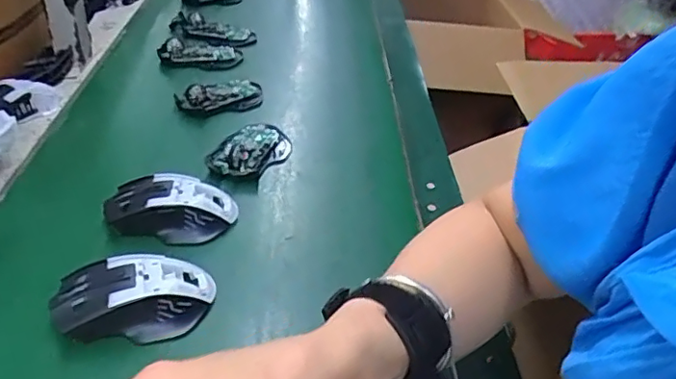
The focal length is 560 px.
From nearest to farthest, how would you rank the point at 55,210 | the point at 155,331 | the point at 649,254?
1. the point at 649,254
2. the point at 155,331
3. the point at 55,210

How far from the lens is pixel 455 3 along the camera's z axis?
70.93 inches

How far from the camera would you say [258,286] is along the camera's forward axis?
46.8 centimetres

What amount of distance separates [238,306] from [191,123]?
0.958ft

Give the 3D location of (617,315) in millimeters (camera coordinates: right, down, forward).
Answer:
(123, 55, 247)

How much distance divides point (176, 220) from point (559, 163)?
1.080 ft

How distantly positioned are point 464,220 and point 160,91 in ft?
1.580

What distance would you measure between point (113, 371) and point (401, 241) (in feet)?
0.963

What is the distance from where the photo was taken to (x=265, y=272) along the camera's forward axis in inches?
18.99

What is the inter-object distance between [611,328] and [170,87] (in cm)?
60.9

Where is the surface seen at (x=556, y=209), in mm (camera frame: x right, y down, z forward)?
(112, 10, 290)

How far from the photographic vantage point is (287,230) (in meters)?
0.524

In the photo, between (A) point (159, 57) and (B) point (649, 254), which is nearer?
(B) point (649, 254)

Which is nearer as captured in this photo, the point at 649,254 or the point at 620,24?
the point at 649,254

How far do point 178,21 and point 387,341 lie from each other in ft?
2.450

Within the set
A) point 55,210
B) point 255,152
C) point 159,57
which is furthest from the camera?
point 159,57

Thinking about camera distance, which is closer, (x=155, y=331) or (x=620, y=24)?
(x=155, y=331)

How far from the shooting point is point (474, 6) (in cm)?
184.9

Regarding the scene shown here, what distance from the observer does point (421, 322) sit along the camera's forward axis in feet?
0.931

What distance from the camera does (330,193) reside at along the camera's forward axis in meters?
0.592

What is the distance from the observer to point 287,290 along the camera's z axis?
473 millimetres

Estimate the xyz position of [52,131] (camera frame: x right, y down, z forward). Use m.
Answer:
(-0.320, -0.065, 0.632)

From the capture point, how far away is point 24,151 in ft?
1.943
